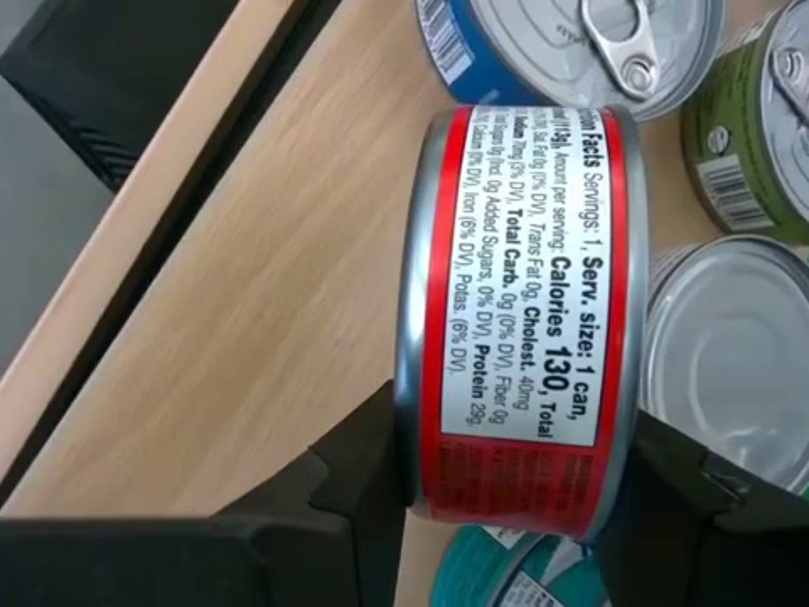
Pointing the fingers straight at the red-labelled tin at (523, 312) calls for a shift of 1 mm right and 30 mm up.
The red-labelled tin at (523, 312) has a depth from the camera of 72 mm.
